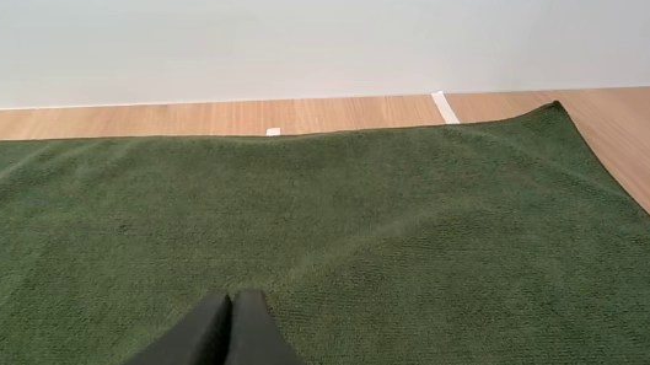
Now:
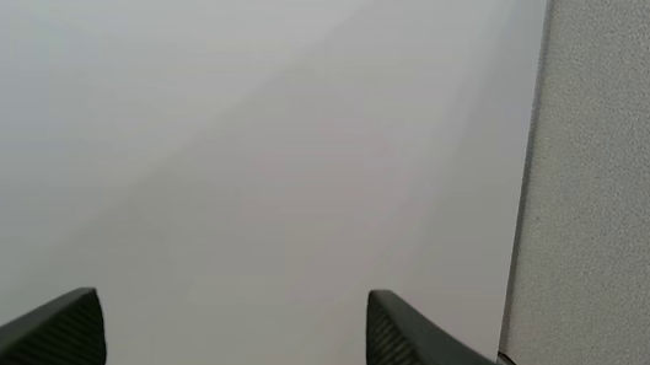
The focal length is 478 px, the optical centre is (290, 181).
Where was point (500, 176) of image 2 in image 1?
out of view
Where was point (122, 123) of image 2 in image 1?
out of view
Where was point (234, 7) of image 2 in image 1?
out of view
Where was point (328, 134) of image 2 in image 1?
out of view
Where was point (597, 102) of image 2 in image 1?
out of view
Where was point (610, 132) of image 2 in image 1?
out of view
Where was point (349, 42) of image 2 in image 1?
out of view
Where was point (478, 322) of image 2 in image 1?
out of view
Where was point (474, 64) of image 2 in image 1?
out of view
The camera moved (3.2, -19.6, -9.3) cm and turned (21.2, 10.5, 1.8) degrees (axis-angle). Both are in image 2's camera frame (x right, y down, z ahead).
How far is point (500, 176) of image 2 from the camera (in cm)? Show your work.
Match in image 1: out of view, so can't triangulate
Estimated depth ≈ 55.4 cm
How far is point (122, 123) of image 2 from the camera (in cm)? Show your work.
Match in image 1: out of view, so can't triangulate
Estimated depth ≈ 45.5 cm
